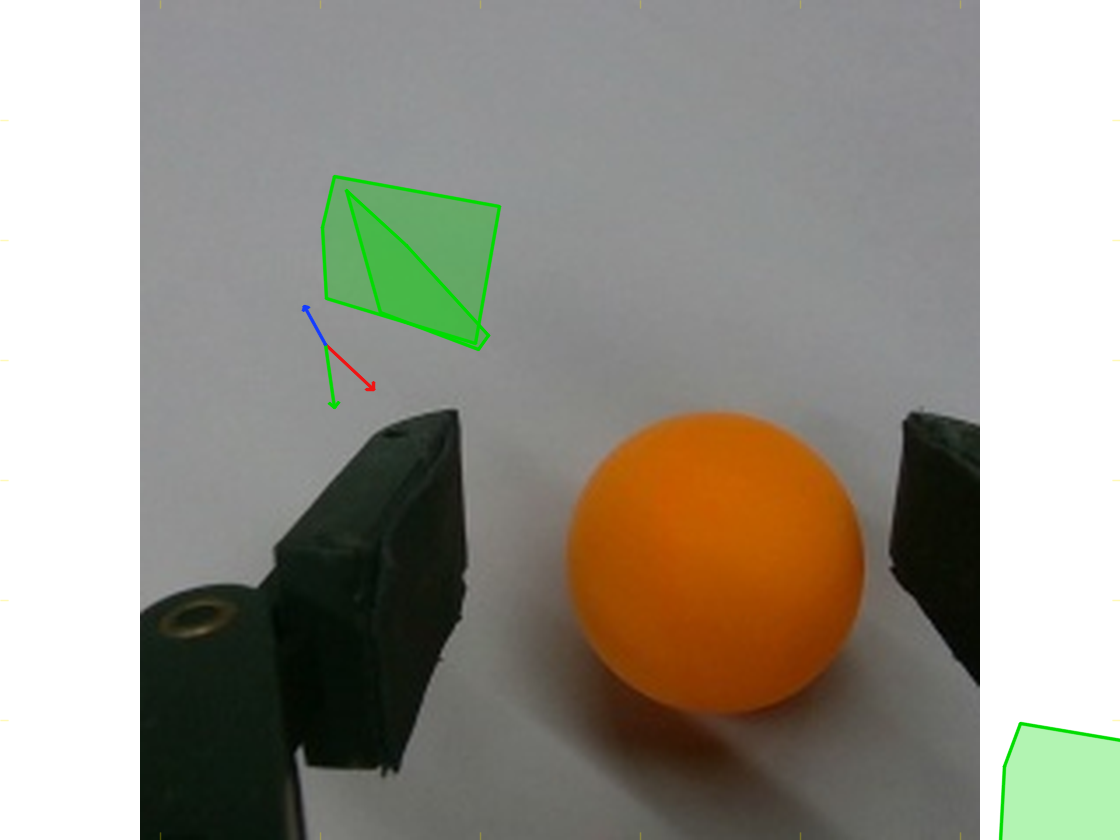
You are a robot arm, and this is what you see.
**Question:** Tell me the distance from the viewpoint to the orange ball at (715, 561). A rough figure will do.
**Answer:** ~3 in

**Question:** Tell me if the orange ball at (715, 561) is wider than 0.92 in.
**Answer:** yes

